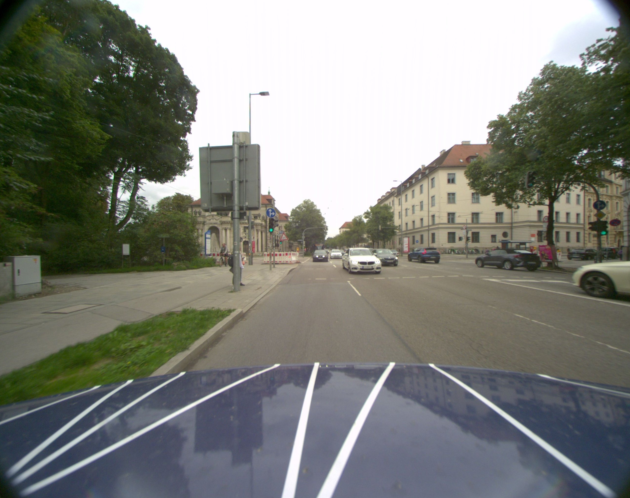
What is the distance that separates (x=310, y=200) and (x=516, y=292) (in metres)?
47.8

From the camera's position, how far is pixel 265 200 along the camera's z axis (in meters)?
55.5

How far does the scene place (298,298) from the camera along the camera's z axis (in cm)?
731

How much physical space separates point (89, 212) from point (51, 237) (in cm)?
496

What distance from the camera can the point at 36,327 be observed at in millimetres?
4548

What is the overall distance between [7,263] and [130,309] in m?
3.96

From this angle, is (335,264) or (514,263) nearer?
(514,263)

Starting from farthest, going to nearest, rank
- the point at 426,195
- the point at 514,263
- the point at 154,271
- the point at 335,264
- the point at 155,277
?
the point at 426,195
the point at 335,264
the point at 514,263
the point at 154,271
the point at 155,277

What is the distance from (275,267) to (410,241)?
176 ft

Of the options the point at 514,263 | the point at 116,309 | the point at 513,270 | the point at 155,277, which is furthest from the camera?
the point at 513,270

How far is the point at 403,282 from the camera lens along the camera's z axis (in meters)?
9.92

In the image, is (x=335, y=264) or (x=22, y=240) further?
(x=335, y=264)

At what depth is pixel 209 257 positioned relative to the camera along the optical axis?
18493 millimetres

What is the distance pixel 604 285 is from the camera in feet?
18.5

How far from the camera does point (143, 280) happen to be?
10654mm

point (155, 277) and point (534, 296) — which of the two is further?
point (155, 277)

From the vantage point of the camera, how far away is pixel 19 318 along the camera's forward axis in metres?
5.12

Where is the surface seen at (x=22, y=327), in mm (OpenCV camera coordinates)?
(-5883, 1575, 4540)

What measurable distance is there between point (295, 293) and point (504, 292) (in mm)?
6972

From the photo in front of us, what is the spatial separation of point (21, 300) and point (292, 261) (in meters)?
15.4

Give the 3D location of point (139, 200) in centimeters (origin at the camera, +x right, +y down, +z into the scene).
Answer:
(-1433, -397, 1842)

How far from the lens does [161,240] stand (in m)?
15.2

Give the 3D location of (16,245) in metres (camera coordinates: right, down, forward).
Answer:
(-8.26, -0.09, 6.27)
